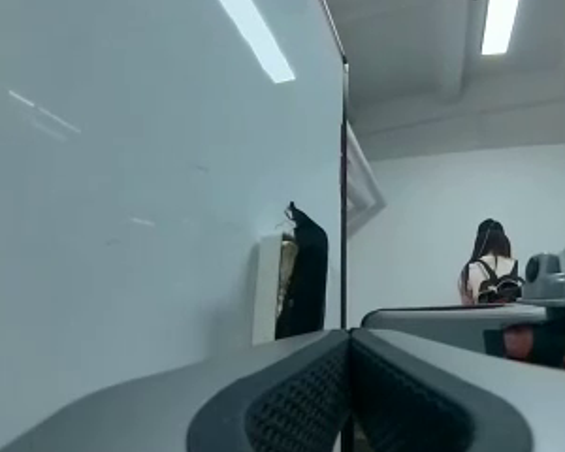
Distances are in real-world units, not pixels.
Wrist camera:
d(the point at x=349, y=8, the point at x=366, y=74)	2.8 feet.
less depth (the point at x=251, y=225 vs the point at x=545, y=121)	The point at x=251, y=225.
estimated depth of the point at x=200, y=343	0.6 feet.
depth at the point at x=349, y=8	6.4 feet.
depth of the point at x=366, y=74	8.9 feet.
